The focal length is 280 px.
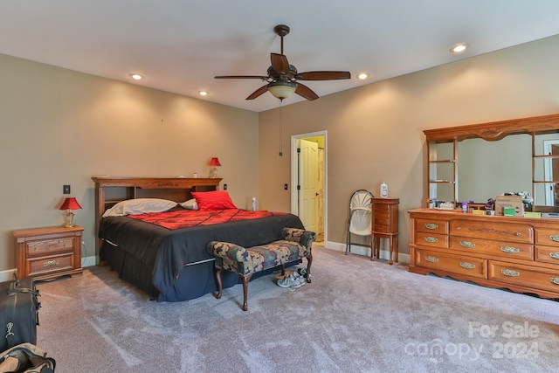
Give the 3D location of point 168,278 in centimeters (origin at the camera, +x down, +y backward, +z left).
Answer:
(84, -255, 102)

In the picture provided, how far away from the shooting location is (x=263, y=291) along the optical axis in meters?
3.00

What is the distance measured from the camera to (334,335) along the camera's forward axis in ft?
6.97

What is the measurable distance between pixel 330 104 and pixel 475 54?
214 centimetres

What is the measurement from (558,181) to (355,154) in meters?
2.46

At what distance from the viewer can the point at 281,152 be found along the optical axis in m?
5.73

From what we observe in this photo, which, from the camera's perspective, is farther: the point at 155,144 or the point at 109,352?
the point at 155,144

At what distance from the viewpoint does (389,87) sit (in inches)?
167

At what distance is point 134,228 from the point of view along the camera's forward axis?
3.11m

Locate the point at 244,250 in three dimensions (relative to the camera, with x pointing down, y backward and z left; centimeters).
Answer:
(60, -261, 33)

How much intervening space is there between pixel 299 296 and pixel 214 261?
94 centimetres

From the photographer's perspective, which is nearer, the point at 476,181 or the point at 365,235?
the point at 476,181

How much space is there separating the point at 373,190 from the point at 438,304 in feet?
6.86

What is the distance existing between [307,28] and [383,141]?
2.20 metres

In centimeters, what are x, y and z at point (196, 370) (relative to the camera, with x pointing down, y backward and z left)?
(114, -173, 51)

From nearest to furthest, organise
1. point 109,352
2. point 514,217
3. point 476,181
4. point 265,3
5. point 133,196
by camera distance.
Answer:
point 109,352 → point 265,3 → point 514,217 → point 476,181 → point 133,196

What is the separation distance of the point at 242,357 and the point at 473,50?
13.3 ft

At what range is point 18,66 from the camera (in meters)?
3.47

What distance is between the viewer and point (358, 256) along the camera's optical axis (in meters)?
4.45

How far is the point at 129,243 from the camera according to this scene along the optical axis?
3.08 meters

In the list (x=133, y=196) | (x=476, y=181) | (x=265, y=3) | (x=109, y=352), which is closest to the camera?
(x=109, y=352)

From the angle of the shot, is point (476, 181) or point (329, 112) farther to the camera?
point (329, 112)

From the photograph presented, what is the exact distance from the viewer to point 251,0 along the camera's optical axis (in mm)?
2391
